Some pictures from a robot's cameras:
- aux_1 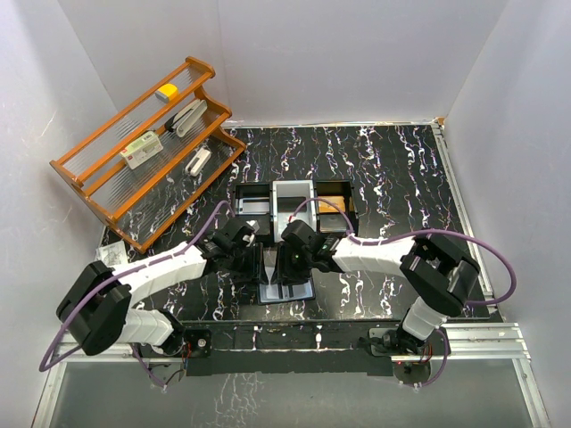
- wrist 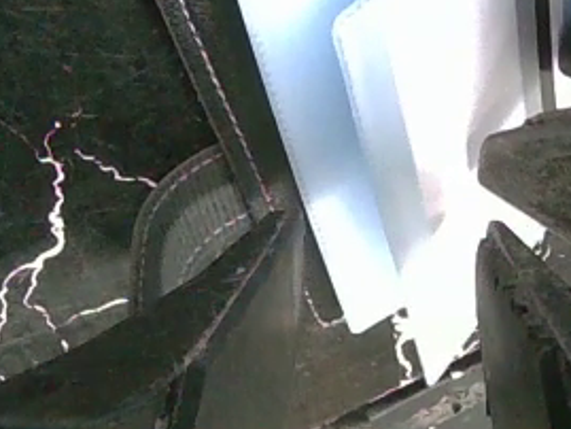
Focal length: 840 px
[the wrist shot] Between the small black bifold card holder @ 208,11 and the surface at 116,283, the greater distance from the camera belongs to the surface at 116,283.
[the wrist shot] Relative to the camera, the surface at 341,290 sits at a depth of 191 mm.
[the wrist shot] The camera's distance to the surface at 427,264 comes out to 181 mm.
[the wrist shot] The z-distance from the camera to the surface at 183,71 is 149 mm.
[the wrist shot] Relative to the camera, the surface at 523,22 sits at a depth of 160 mm.
